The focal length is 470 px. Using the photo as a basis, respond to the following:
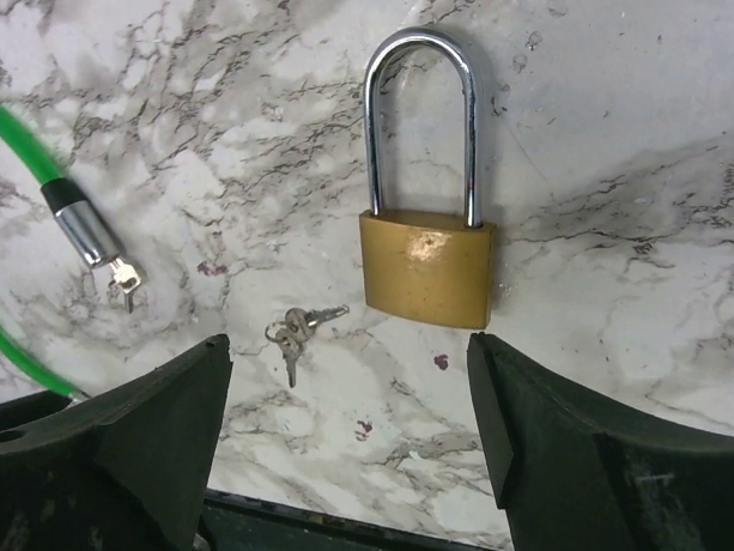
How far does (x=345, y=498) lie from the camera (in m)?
0.330

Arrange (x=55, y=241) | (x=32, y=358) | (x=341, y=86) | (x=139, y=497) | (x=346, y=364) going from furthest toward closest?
(x=32, y=358)
(x=55, y=241)
(x=346, y=364)
(x=341, y=86)
(x=139, y=497)

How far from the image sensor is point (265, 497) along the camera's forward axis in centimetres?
38.5

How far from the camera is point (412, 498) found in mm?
295

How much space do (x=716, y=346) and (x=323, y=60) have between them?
0.607 feet

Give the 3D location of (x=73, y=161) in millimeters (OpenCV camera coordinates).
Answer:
(-184, -72, 294)

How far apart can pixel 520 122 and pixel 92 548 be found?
0.545 feet

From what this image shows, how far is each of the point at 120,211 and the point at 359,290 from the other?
6.67 inches

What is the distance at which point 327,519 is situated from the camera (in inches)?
14.34

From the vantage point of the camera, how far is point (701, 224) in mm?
154

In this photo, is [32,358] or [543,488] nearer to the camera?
[543,488]

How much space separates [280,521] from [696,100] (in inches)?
16.29

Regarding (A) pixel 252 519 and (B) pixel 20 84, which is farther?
(A) pixel 252 519

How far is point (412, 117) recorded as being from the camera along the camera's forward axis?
183 mm

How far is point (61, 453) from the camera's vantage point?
0.066 m

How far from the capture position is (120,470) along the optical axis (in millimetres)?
80

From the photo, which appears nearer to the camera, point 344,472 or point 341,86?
point 341,86

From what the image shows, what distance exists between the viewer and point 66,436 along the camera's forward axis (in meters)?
0.074

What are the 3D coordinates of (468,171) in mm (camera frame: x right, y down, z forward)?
(38, -38, 175)

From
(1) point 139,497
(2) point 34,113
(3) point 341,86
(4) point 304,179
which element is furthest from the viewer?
(2) point 34,113

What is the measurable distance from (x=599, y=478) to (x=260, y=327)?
238 mm

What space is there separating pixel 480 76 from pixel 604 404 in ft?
0.398

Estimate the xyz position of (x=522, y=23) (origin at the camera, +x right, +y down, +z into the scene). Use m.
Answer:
(0.051, -0.082, 0.152)
